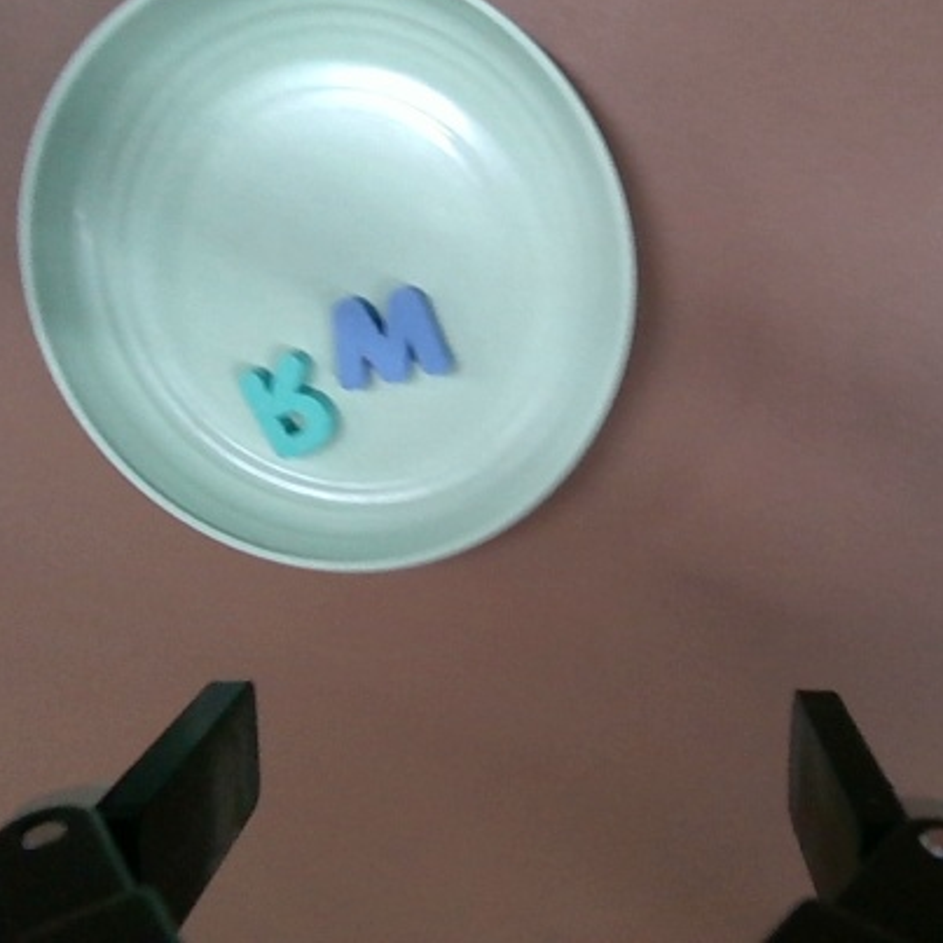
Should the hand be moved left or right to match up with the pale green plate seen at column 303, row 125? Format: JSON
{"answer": "left"}
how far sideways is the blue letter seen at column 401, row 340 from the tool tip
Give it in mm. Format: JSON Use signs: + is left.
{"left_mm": 51}
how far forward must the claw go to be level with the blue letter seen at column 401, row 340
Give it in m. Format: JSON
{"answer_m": 0.15}
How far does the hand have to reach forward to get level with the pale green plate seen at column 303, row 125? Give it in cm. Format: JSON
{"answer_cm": 14}
